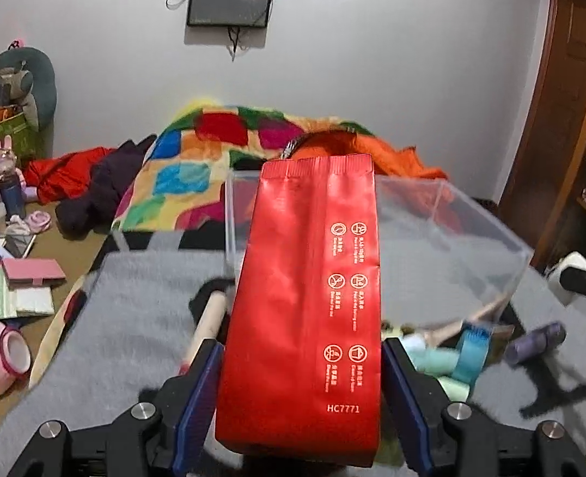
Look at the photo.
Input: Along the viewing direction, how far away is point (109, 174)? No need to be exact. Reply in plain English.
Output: In this image, the depth of point (109, 174) is roughly 86 cm.
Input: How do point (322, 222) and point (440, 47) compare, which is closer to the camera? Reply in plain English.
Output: Weighing point (322, 222) against point (440, 47) for camera distance, the nearer is point (322, 222).
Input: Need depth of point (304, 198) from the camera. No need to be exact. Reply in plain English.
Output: In camera coordinates, point (304, 198) has a depth of 14 cm.
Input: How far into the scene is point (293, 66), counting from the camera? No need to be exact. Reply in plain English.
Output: Point (293, 66) appears at a camera distance of 165 cm.
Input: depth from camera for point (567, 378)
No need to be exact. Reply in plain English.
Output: Point (567, 378) is at a depth of 21 cm.
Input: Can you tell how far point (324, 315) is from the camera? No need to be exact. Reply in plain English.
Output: The camera is separated from point (324, 315) by 11 cm.
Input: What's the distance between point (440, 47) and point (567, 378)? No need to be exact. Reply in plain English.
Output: The estimated distance from point (567, 378) to point (440, 47) is 207 cm.
